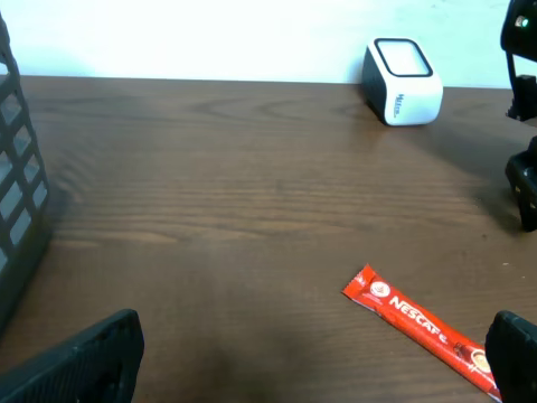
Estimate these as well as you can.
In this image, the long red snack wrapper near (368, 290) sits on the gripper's right.
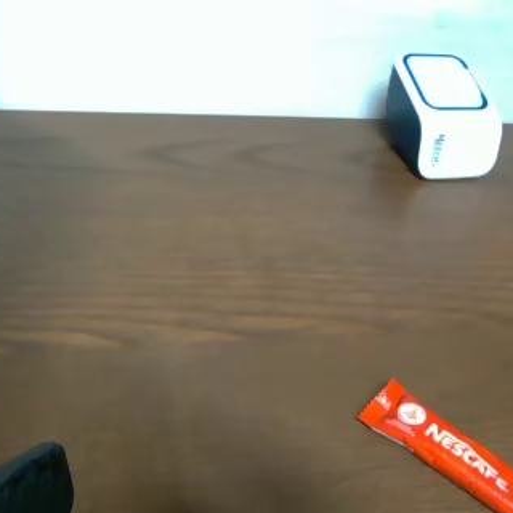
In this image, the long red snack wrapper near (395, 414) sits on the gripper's right.
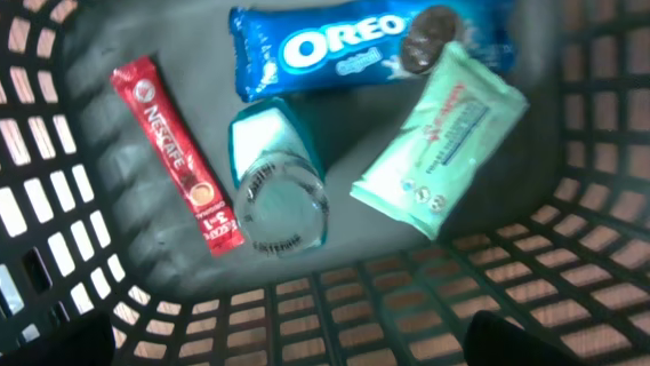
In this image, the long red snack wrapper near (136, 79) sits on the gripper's left.
